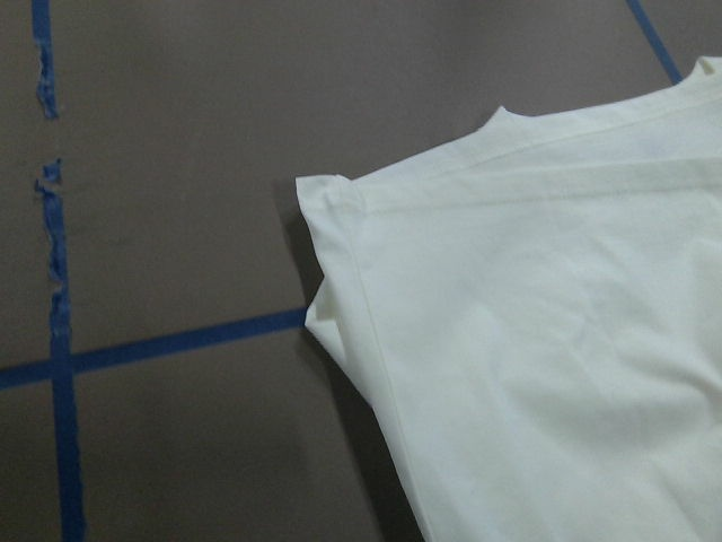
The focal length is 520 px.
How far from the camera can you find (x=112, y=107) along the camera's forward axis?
29.7 cm

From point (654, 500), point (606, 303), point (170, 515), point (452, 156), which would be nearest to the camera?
point (170, 515)

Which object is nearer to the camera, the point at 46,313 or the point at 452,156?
the point at 46,313

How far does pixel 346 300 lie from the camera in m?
0.258

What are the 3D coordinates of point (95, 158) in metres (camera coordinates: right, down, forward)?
(-0.145, -0.063, 0.285)

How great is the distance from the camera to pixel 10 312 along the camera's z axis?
25.1 cm

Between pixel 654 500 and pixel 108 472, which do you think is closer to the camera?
pixel 108 472

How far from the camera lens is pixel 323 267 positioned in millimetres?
265

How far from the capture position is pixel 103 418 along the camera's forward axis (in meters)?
0.238

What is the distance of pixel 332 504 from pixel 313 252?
124mm

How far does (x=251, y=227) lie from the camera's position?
0.281m

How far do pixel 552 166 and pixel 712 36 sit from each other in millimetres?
185

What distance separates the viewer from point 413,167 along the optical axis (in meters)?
0.300

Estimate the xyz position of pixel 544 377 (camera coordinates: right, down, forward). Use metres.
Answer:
(0.093, 0.053, 0.266)

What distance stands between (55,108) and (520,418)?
11.78 inches

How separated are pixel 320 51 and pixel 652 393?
0.272m

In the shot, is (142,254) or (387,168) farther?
(387,168)

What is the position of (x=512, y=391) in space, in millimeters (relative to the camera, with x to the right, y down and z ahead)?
(75, 58, 260)

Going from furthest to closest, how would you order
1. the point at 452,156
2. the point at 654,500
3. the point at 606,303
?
the point at 452,156 → the point at 606,303 → the point at 654,500

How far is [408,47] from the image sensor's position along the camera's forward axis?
0.337 metres

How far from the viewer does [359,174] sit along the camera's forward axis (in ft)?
0.984

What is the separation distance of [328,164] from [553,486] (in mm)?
203

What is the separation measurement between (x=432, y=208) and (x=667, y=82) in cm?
20.2
